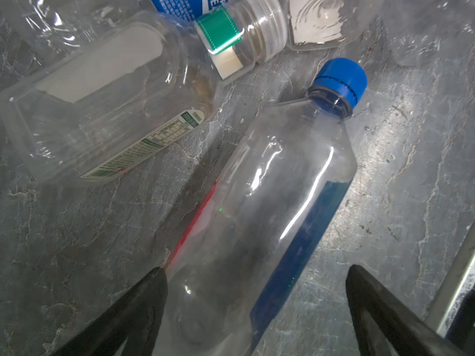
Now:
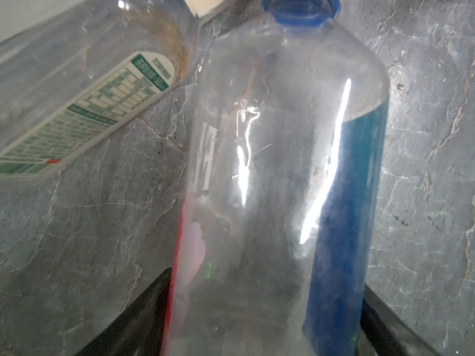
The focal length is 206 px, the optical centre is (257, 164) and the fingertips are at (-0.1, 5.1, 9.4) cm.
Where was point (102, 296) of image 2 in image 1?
[140, 270]
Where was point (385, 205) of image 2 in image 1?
[354, 216]
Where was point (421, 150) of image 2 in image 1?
[383, 176]
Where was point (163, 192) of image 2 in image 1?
[189, 197]
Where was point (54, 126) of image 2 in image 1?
[132, 150]
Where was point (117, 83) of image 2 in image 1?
[171, 126]
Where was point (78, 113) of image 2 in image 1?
[145, 143]
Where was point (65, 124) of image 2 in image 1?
[137, 149]
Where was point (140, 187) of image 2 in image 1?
[174, 192]
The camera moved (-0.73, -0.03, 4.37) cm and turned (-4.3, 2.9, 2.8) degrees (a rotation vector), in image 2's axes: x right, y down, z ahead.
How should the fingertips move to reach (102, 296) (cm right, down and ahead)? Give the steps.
In image 1: (140, 270)
Lens distortion: small
Corrected for the turn = (140, 270) rotated by (4.3, -2.9, -2.8) degrees = (135, 260)
Shift in y = 260 - 296 = -36 px
Pixels from centre = 260 - 164 = 96 px
Depth = (focal length * move down - pixels from centre * move ahead) / shift = (206 * (-0.03) - 96 * 4.37) / (-36) = (-6.18 - 419.52) / (-36) = -425.7 / (-36) = 11.8 cm
Right of the camera ≈ -8.9 cm
Down from the camera ≈ 7.1 cm
Offset = (right, down, depth) - fingertips = (-8.9, 7.1, 11.8) - (-0.1, 5.1, 9.4) = (-8.8, 2.0, 2.4) cm
Between the fingers? no
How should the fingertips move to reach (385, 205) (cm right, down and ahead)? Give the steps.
In image 1: (354, 216)
Lens distortion: small
Corrected for the turn = (354, 216) rotated by (4.3, -2.9, -2.8) degrees = (342, 195)
Shift in x = 342 - 385 = -43 px
Pixels from centre = 342 - 257 = 85 px
Depth = (focal length * move right - pixels from centre * move ahead) / shift = (206 * (-0.73) - 85 * 4.37) / (-43) = (-150.38 - 371.45) / (-43) = -521.83 / (-43) = 12.1 cm
Right of the camera = (x - centre x) * depth / focal length = (385 - 257) * 12.1 / 206 = 7.5 cm
Down from the camera = (y - centre y) * depth / focal length = (205 - 164) * 12.1 / 206 = 2.4 cm
Offset = (right, down, depth) - fingertips = (7.5, 2.4, 12.1) - (-0.1, 5.1, 9.4) = (7.6, -2.7, 2.7) cm
Between the fingers? no
